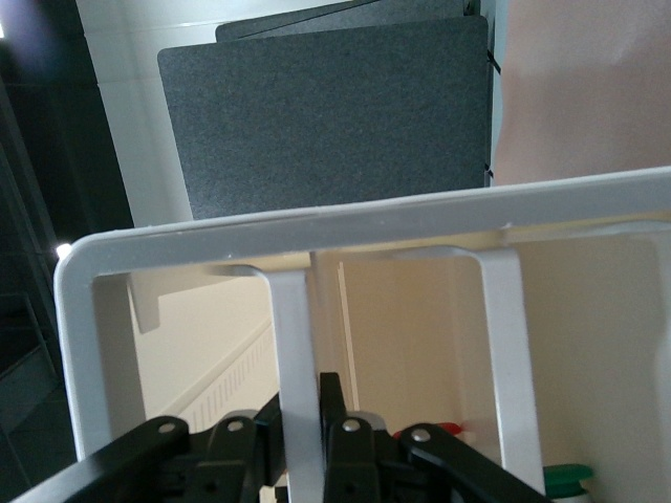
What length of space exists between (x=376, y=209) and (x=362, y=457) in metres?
0.067

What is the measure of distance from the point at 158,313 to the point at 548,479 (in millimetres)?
212

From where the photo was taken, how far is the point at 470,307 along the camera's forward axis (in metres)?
0.153

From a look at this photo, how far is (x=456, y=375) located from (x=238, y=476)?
5.98 inches

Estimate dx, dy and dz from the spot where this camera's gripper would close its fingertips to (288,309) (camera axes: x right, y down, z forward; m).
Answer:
(-0.005, -0.046, -0.039)

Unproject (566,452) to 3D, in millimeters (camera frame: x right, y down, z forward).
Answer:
(127, 109, 224)

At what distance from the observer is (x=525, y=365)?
125mm

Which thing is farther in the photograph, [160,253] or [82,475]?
[160,253]

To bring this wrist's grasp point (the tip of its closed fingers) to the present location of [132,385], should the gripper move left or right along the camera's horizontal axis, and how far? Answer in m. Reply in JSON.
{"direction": "left", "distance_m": 0.060}

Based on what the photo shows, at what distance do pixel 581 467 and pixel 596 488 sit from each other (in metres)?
0.010

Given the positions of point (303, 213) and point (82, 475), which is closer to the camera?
point (82, 475)

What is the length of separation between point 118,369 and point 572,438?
0.228m

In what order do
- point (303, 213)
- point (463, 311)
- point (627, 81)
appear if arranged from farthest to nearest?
point (627, 81), point (463, 311), point (303, 213)

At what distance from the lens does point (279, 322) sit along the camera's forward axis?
0.125 meters

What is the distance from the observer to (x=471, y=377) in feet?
0.567

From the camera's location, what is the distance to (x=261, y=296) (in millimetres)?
309

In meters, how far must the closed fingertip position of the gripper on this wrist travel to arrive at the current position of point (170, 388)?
0.060

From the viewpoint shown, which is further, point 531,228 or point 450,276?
point 450,276

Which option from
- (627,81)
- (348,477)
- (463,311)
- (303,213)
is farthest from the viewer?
(627,81)

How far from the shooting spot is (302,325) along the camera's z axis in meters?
0.125

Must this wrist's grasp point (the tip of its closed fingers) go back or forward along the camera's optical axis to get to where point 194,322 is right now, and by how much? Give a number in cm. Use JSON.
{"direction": "forward", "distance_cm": 3.4}

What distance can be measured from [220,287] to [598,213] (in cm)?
18.7

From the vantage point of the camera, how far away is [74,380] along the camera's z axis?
12.4cm

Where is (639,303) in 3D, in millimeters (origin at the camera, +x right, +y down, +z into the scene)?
(119, 19, 160)

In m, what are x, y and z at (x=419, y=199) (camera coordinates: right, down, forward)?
(0.024, -0.017, 0.121)

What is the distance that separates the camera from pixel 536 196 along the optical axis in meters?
0.120

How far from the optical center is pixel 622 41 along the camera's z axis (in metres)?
0.283
